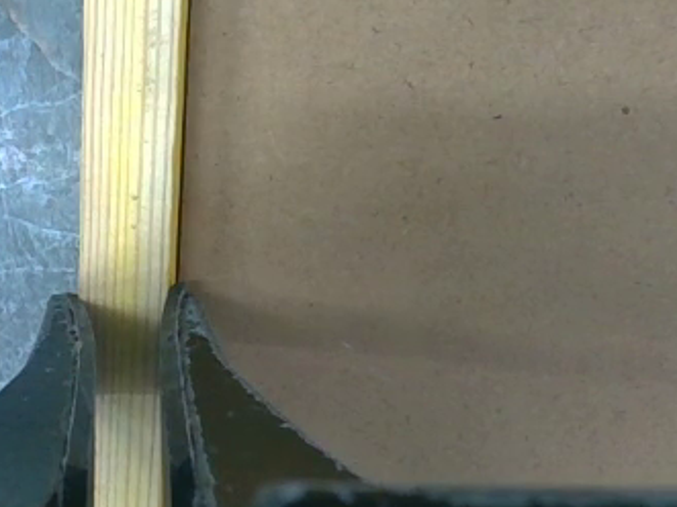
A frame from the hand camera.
Input: Please tell me the depth of the point at column 473, row 272 as seen from the camera. I need it in cm.
Output: 15.3 cm
Input: What is the true 3D distance from the point at column 473, row 272 to the point at column 547, row 88? I need it in cm.
Output: 3.1 cm
Input: The point at column 183, row 64 or the point at column 48, row 369: which one is nearer the camera?
Output: the point at column 48, row 369
